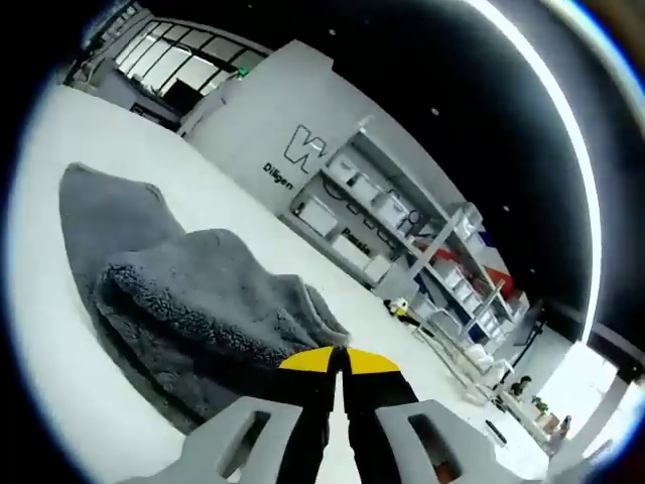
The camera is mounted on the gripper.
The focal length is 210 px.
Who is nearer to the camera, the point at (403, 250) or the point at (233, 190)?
the point at (233, 190)
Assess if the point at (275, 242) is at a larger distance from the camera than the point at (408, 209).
nope
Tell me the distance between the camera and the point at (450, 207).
2.64 metres
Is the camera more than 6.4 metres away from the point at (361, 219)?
nope
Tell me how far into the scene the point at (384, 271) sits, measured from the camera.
2.47 metres
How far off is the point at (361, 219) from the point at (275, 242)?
2.24 metres
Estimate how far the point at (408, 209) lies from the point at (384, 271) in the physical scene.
0.99 metres
